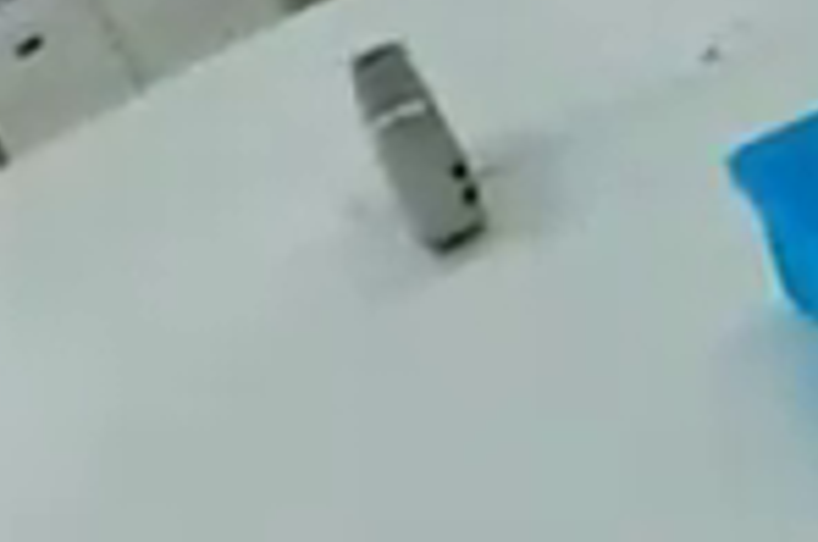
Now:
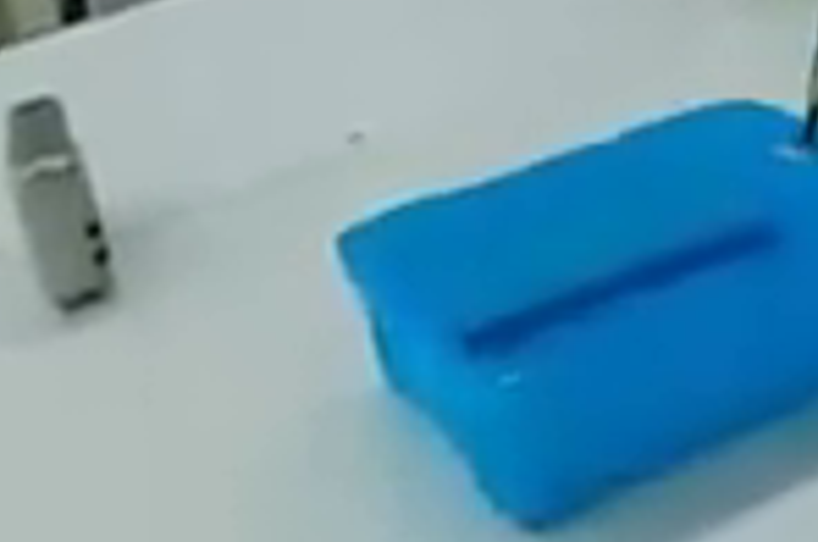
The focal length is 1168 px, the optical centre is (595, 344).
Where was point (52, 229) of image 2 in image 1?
[417, 173]
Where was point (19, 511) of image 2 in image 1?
[419, 461]
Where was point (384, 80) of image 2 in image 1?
out of view
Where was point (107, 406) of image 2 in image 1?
[498, 347]
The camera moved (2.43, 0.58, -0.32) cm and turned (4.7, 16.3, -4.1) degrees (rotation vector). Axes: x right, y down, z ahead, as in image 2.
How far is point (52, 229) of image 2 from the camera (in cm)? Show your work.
In image 1: (417, 173)
Lens distortion: too large to triangulate
Depth by eye ≈ 45.4 cm
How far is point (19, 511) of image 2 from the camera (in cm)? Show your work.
In image 1: (419, 461)
Lens distortion: too large to triangulate
Depth by eye ≈ 35.4 cm
